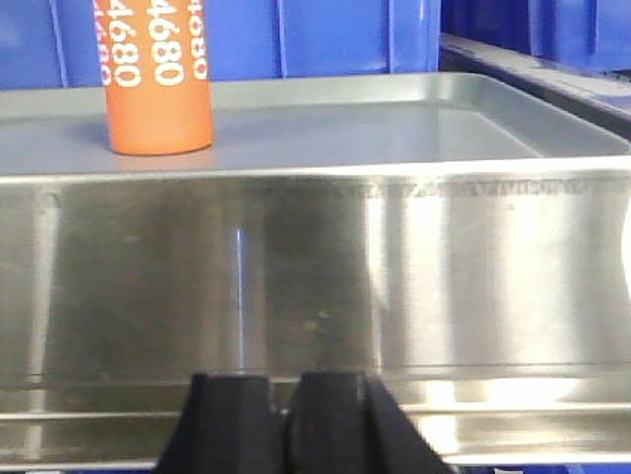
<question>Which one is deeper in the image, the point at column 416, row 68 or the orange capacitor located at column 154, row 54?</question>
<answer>the point at column 416, row 68</answer>
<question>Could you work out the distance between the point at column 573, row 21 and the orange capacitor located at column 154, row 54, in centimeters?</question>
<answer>38.4 cm</answer>
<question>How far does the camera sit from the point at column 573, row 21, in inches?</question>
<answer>22.5 in</answer>
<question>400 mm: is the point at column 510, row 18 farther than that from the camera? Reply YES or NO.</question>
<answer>YES</answer>
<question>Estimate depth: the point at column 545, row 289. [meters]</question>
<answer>0.223 m</answer>
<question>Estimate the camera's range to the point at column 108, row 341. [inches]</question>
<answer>8.9 in</answer>
